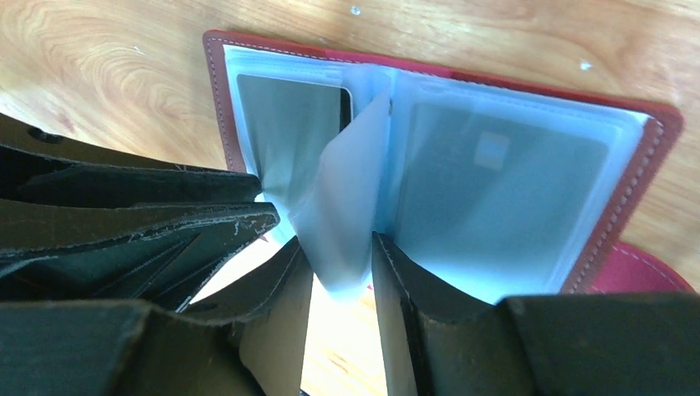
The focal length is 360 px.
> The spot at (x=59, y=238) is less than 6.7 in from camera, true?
Yes
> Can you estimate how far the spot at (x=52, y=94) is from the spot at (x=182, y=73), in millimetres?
151 mm
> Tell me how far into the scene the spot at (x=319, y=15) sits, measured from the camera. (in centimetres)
12.1 cm
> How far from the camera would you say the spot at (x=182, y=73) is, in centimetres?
16.9 cm
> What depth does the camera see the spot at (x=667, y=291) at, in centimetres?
10.5 cm
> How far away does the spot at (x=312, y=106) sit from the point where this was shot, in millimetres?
128 mm
